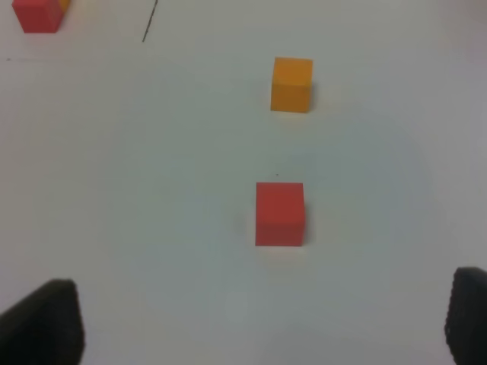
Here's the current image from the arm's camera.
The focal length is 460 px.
<question>Which has the lower depth value, the orange cube at <291, 84> or the red cube at <278, 213>?
(a) the red cube
(b) the orange cube</question>
<answer>a</answer>
<question>is the orange cube at <291, 84> over 3 centimeters wide
(a) No
(b) Yes</question>
<answer>b</answer>
